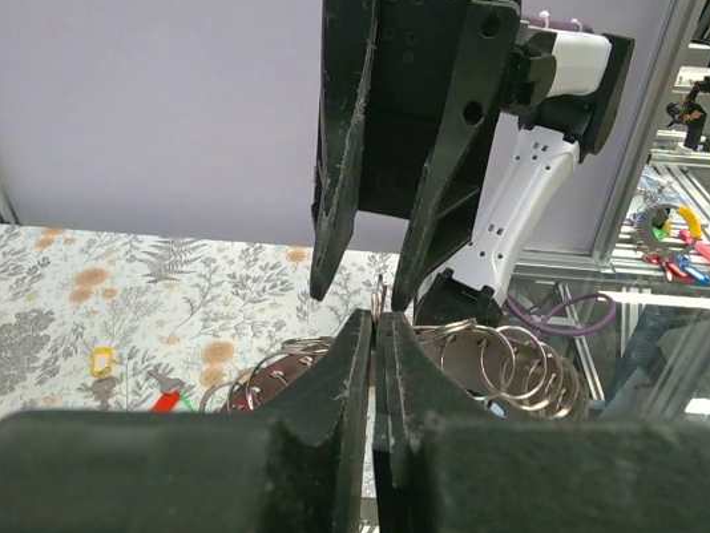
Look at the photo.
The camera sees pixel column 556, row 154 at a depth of 524 mm.
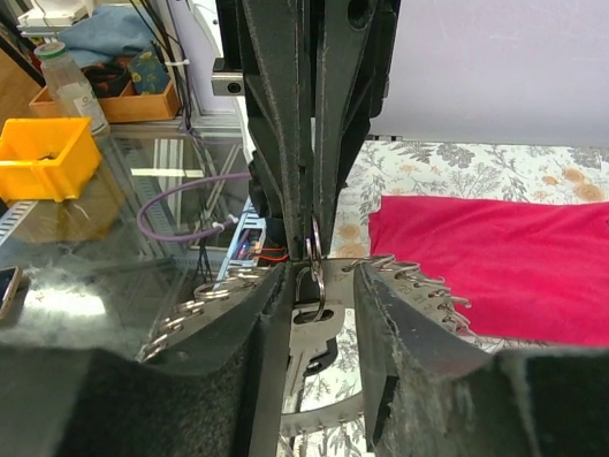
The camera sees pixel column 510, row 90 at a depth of 713 mm.
